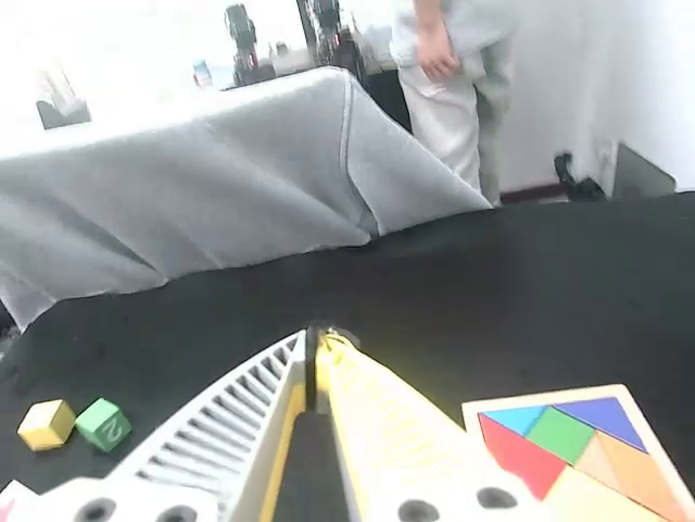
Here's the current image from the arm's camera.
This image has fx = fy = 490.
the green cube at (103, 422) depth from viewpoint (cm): 44.9
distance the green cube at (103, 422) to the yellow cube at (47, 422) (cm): 6.4
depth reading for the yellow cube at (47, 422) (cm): 46.6
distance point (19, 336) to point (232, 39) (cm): 159.4
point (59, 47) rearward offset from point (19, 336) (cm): 127.2
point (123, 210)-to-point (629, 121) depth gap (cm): 102.8
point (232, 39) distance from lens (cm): 194.3
